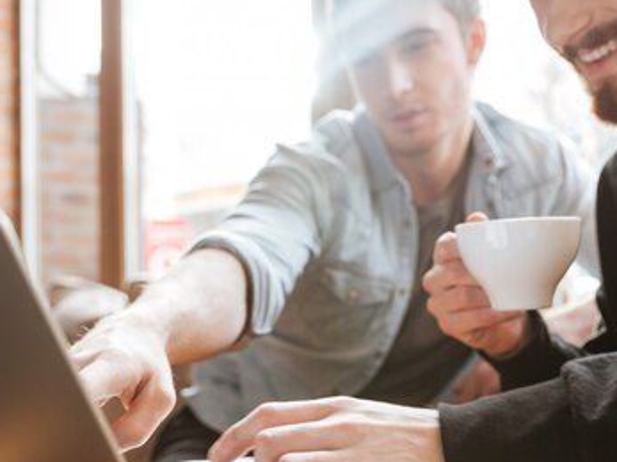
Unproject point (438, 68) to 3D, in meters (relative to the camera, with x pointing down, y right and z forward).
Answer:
(-0.34, 0.28, 2.00)

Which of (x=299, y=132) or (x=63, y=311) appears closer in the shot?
(x=63, y=311)

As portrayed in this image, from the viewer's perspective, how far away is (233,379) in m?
2.06

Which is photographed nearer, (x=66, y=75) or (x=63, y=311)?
(x=63, y=311)

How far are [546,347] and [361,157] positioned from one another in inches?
32.6

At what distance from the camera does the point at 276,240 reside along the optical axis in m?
1.62

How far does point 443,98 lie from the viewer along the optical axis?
1.98 metres

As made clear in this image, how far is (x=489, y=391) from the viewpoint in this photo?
166cm

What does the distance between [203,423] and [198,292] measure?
0.73 m

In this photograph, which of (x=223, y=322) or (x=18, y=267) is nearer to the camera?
(x=18, y=267)

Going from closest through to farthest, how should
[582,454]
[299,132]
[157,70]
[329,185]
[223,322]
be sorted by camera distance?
1. [582,454]
2. [223,322]
3. [329,185]
4. [299,132]
5. [157,70]

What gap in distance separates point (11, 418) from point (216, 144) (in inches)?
114

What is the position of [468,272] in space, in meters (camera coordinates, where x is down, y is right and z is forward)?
(0.05, 0.19, 1.10)

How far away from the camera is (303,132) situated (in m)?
2.96

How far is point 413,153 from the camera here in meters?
2.00

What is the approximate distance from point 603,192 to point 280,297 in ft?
1.76

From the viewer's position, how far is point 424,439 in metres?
0.66

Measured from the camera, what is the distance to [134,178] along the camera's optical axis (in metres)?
3.56

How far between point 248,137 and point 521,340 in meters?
2.12

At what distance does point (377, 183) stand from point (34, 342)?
1.51 meters

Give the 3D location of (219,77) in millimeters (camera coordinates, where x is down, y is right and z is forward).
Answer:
(-539, -311, 3348)

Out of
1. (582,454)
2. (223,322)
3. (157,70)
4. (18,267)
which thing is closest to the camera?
(18,267)

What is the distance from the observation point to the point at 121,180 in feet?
11.4
